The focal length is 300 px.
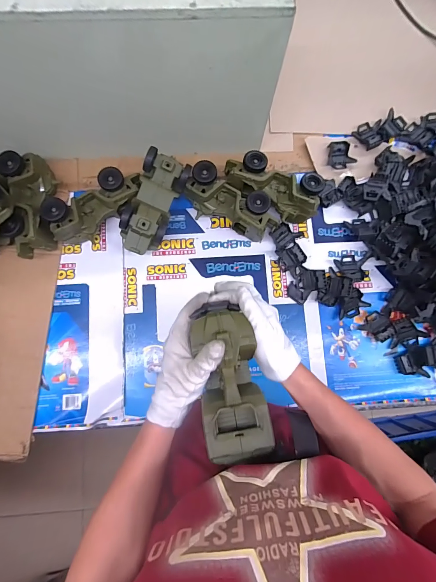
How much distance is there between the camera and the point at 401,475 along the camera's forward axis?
329 millimetres

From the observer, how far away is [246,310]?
1.207ft

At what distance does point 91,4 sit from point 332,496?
56.4 centimetres

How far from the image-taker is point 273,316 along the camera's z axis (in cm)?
39.0

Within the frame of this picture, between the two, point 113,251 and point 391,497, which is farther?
point 113,251

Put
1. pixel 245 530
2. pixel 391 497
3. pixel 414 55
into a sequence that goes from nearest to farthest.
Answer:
pixel 245 530
pixel 391 497
pixel 414 55

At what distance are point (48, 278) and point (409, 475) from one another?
638mm

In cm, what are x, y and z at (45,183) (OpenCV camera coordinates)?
(-32.2, -20.1, 55.2)

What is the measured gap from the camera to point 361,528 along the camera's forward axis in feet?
0.69

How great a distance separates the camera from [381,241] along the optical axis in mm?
568

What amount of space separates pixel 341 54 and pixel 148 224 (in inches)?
27.49

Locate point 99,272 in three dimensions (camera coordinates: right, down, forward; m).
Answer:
(-0.236, -0.036, 0.588)

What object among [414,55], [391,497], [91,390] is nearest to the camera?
[391,497]

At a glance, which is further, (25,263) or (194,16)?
(25,263)

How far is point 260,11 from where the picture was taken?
0.35 m

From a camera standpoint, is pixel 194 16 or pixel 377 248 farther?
pixel 377 248

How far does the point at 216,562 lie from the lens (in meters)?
0.20

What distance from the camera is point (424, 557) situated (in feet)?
0.66

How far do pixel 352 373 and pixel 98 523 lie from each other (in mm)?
466

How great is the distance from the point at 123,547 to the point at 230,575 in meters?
0.18

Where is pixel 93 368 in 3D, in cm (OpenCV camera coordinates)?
(-23.4, 14.6, 55.8)

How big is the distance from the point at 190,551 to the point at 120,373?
38.0 centimetres

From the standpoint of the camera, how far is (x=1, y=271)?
0.58m
